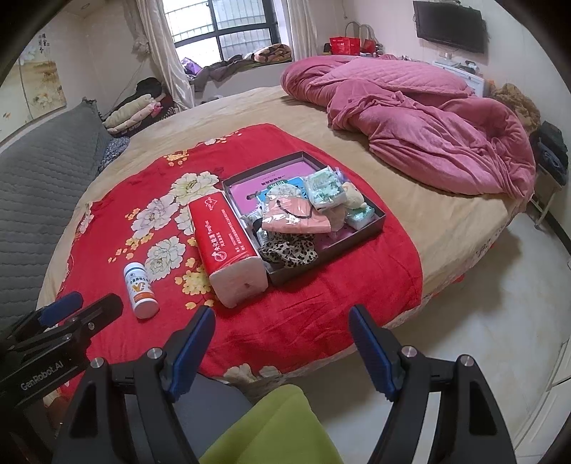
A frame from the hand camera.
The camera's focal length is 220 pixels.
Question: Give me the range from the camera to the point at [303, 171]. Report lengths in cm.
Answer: roughly 51.3 centimeters

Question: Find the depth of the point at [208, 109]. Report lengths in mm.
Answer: roughly 1277 millimeters

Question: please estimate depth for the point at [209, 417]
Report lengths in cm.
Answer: roughly 18.6 centimeters

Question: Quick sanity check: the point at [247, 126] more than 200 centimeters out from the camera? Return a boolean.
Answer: false

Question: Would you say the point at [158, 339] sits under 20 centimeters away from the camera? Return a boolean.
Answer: false

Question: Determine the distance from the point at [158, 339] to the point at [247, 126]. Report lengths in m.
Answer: roughly 0.813 meters

